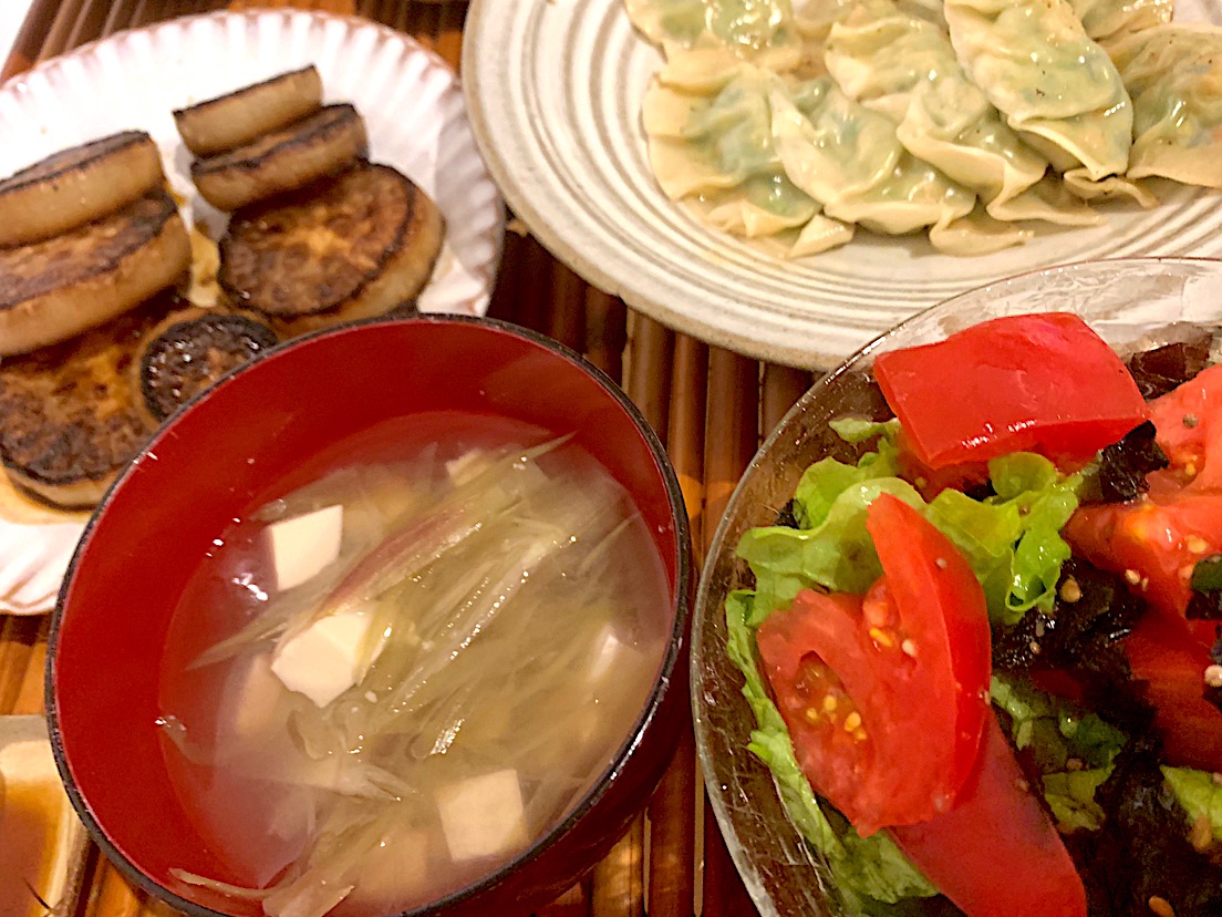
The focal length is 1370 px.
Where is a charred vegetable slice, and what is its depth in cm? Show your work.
Pixel: (283, 160)
Opposite edges: (199, 191), (364, 127)
Size in the image = √((364 − 199)² + (191 − 127)²) = 177 px
Real size ≈ 4.2 cm
Distance from the camera = focal length × real size ÷ size in the image = 1370 × 4.2 ÷ 177 = 32.5 cm
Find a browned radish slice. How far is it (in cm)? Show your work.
Pixel: (332, 249)
Opposite edges: (218, 279), (439, 220)
Size in the image = √((439 − 218)² + (279 − 220)²) = 229 px
Real size ≈ 5.3 cm
Distance from the camera = focal length × real size ÷ size in the image = 1370 × 5.3 ÷ 229 = 31.7 cm
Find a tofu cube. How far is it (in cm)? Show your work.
Pixel: (324, 657)
Opposite edges: (285, 686), (372, 619)
Size in the image = √((372 − 285)² + (686 − 619)²) = 110 px
Real size ≈ 2.0 cm
Distance from the camera = focal length × real size ÷ size in the image = 1370 × 2.0 ÷ 110 = 24.9 cm
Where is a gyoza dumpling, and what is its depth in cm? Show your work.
Pixel: (727, 154)
Opposite edges: (659, 73), (808, 251)
Size in the image = √((808 − 659)² + (251 − 73)²) = 232 px
Real size ≈ 5.9 cm
Distance from the camera = focal length × real size ÷ size in the image = 1370 × 5.9 ÷ 232 = 34.8 cm
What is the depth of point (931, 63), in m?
0.348
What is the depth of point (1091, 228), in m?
0.311
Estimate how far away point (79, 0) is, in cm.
40.6
